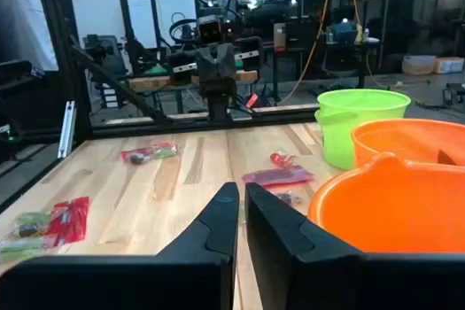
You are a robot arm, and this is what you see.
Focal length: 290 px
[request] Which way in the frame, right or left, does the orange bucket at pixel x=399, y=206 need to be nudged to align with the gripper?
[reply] left
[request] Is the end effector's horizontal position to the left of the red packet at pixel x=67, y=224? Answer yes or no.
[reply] no
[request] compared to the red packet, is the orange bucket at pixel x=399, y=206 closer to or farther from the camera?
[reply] closer
